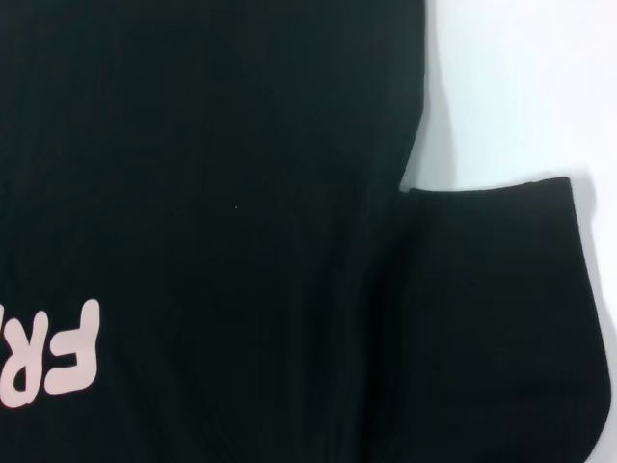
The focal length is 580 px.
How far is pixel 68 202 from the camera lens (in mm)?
351

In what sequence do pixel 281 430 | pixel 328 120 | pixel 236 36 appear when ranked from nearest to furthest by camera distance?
pixel 281 430, pixel 328 120, pixel 236 36

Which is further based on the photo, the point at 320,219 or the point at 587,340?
the point at 320,219

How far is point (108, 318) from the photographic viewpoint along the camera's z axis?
30.6cm

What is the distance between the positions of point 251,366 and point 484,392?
0.101m

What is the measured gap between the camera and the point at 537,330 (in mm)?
214

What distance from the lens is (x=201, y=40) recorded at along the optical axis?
347 millimetres

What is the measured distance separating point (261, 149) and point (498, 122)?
4.61 inches

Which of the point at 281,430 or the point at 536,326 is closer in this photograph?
the point at 536,326

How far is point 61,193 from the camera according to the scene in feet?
1.169

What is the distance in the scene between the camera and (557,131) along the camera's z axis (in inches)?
9.33

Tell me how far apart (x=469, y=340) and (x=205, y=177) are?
162 millimetres

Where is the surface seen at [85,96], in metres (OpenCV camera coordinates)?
(-0.146, -0.087, 0.377)

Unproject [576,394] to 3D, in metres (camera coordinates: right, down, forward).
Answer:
(0.090, 0.055, 0.201)

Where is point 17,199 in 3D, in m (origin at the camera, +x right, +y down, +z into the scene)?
(-0.187, -0.021, 0.372)

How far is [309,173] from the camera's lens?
0.925ft

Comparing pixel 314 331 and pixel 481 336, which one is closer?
pixel 481 336

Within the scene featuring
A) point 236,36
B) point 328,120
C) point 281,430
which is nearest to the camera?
point 281,430

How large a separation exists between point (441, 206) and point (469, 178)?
0.054ft

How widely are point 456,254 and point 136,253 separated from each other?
0.171m

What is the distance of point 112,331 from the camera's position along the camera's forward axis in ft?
0.991

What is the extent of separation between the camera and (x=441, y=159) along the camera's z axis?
0.836 feet

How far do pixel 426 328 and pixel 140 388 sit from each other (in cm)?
14.2
